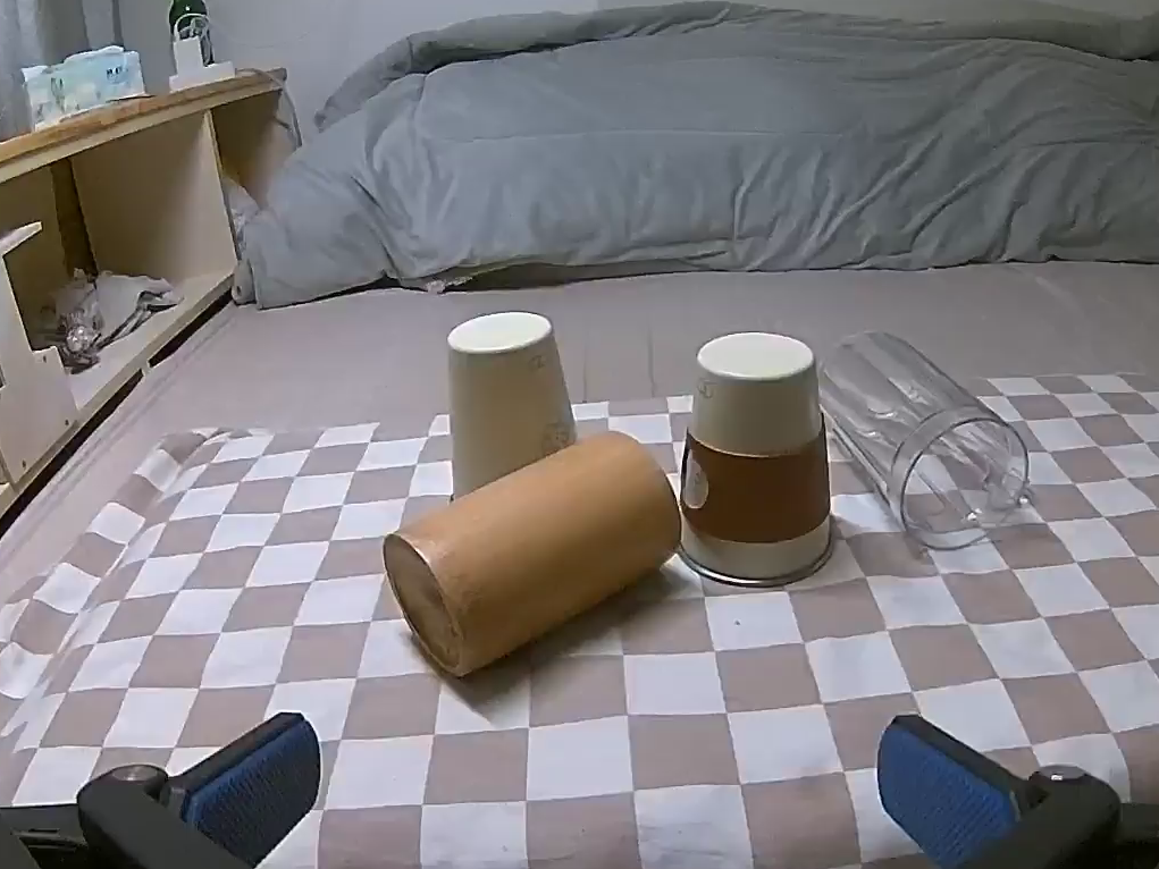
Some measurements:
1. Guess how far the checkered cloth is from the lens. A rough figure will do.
around 31 cm
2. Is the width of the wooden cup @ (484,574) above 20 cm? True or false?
false
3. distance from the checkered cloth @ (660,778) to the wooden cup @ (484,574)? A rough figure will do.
around 11 cm
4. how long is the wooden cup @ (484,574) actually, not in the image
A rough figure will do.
around 13 cm
